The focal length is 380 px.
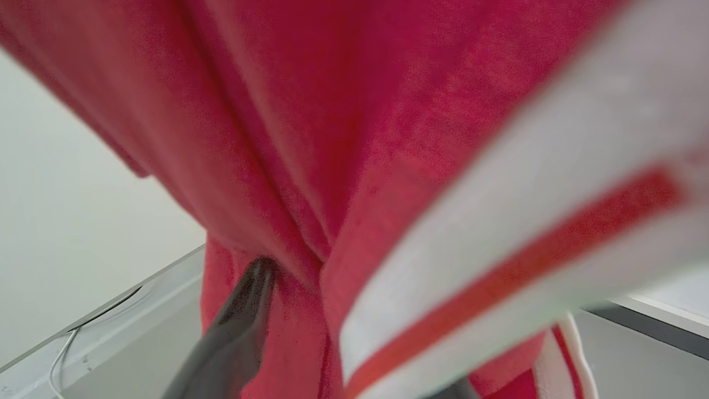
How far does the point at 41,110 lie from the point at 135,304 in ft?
1.18

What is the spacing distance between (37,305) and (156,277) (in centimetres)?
19.4

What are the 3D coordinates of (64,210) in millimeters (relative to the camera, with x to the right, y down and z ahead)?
(-451, 15, 561)

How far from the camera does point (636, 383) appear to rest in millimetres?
524

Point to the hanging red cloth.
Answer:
[291,372]

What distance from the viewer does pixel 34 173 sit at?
0.52 m

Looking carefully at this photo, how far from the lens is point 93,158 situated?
1.912 feet

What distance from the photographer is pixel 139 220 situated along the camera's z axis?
0.65 metres

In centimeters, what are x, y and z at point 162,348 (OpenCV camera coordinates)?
(-34.1, 26.2, 62.8)

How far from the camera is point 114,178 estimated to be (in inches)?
24.06

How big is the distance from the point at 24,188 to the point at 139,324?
30.6 cm

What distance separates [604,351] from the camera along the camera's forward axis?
573 mm

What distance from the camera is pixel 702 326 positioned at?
558 mm

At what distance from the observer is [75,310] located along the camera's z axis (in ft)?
1.95

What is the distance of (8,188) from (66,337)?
0.27 meters
